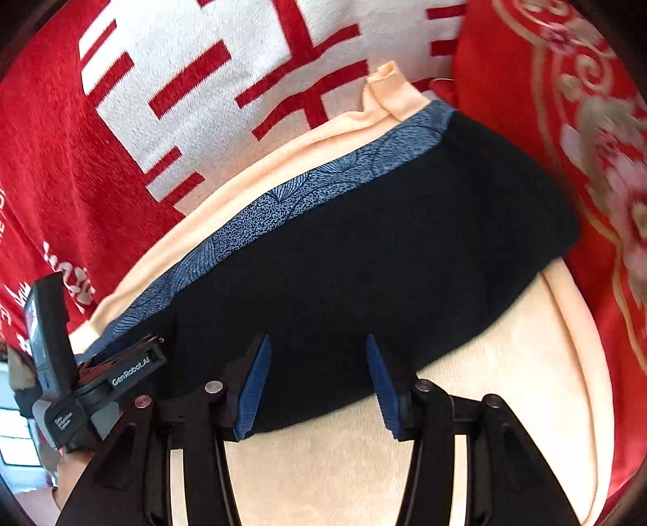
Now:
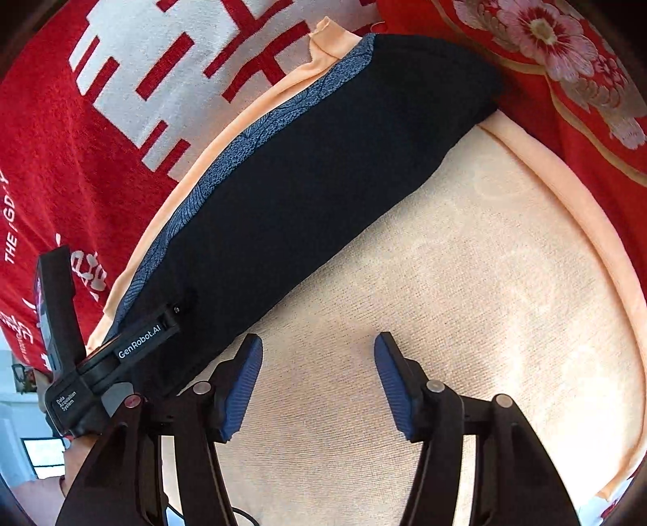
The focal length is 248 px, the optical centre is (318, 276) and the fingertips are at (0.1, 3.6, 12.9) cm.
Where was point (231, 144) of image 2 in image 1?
[257, 203]
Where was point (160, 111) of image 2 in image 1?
[175, 135]
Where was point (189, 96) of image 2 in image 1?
[213, 124]
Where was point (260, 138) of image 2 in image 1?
[295, 209]
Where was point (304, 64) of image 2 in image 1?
[352, 111]
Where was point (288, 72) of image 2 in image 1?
[332, 117]
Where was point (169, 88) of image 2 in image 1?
[189, 109]
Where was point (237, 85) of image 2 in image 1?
[272, 122]
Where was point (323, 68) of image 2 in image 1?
[373, 122]
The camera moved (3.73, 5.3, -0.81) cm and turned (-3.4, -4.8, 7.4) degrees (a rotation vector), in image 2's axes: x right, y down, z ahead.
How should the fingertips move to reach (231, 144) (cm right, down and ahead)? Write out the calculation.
Match in image 1: (257, 203)
Lens distortion: too large to triangulate
Depth ≈ 18.1 cm
Right of the camera ≈ -7.5 cm
Down from the camera ≈ -11.2 cm
Offset = (right, down, depth) − fingertips = (-7.5, -11.2, 18.1) − (0.1, 3.6, 12.9) = (-7.6, -14.8, 5.2) cm
Between the fingers? no
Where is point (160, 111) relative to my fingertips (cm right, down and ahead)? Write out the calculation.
Match in image 1: (175, 135)
Lens distortion: too large to triangulate
Depth ≈ 16.7 cm
Right of the camera ≈ -15.8 cm
Down from the camera ≈ -16.4 cm
Offset = (right, down, depth) − fingertips = (-15.8, -16.4, 16.7) − (0.1, 3.6, 12.9) = (-15.9, -20.0, 3.8) cm
Between the fingers? no
